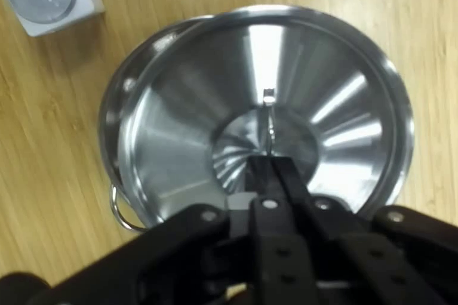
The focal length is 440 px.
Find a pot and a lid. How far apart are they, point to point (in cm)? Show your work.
Pot: at (110, 126), depth ≈ 22.3 cm
Lid: at (183, 154), depth ≈ 18.1 cm
Gap across the image ≈ 4.1 cm
Depth gap = 22.3 - 18.1 = 4.2 cm
Distance = √(gap across the image² + depth gap²) = √(4.1² + 4.2²) = 5.9 cm
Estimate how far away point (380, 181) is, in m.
0.181
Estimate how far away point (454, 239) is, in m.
0.110
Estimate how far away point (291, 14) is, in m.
0.163
